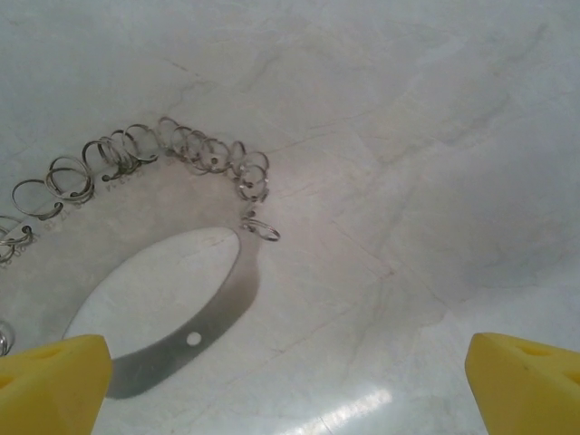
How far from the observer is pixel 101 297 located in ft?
0.651

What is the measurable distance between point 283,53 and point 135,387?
0.767 feet

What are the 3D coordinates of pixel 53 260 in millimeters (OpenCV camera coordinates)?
(-127, 23, 193)

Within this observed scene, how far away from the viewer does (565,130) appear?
13.15 inches

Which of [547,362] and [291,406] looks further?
[291,406]

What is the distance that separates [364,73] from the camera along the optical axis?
271mm

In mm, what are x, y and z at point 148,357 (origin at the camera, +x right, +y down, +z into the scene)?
(-78, 79, 202)

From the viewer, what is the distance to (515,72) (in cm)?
32.2

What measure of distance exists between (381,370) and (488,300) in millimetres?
109

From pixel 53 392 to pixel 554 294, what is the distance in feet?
1.194

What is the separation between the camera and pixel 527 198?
1.011ft

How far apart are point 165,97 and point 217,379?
0.176 m

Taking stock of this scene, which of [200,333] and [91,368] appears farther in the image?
[200,333]

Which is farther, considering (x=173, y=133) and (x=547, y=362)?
(x=173, y=133)

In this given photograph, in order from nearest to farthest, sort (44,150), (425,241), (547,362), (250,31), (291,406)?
(547,362)
(44,150)
(291,406)
(250,31)
(425,241)

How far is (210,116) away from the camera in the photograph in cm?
23.0

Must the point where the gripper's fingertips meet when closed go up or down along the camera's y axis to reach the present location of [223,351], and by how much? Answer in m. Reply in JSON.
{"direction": "down", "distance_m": 0.045}

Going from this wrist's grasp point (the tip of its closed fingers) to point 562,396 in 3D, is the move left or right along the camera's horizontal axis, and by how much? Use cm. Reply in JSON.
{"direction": "right", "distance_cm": 4.9}

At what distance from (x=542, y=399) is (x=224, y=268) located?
0.177 metres

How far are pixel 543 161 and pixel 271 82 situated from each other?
0.259 metres

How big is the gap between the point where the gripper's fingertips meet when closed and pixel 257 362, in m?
0.140

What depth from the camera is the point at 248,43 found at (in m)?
0.244

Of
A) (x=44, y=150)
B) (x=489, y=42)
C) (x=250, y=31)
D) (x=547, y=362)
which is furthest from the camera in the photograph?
(x=489, y=42)

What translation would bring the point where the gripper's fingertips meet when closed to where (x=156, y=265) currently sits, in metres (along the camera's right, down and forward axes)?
(-0.077, -0.007, 0.117)

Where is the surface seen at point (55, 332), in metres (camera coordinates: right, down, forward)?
(-0.123, 0.061, 0.190)

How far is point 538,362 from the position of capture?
7.2 centimetres

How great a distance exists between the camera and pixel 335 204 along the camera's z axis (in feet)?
0.821
